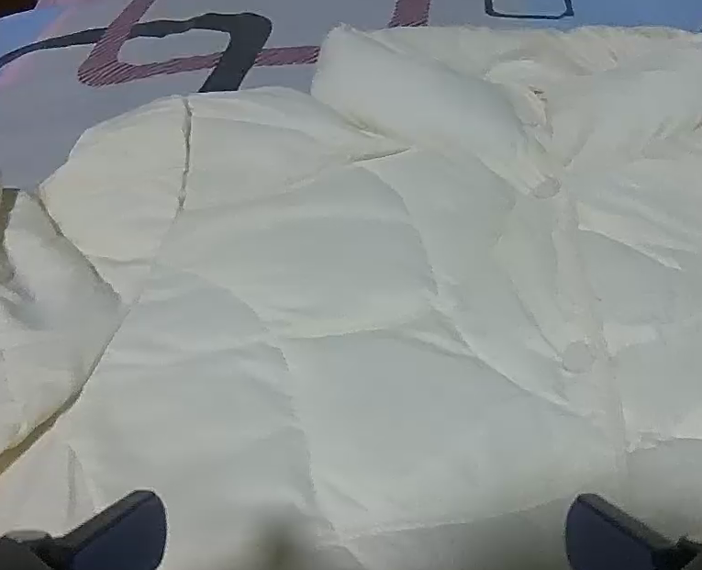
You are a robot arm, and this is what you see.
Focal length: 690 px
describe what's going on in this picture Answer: a cream quilted puffer jacket is spread out and fills most of the view, lying on a pale cloth with dark and reddish line patterns. two dark gripper fingers poke in at the bottom left and bottom right, and they aren't holding anything.
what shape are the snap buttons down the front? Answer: they're round.
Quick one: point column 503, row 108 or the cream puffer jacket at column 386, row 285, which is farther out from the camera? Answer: Point column 503, row 108, it's more distant.
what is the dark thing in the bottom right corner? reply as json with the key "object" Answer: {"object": "gripper finger"}
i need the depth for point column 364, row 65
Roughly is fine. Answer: The camera is 345mm from point column 364, row 65.
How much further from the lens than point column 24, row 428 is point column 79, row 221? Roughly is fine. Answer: The gap is 81mm.
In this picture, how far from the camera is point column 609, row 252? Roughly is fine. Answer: Its depth is about 278mm.
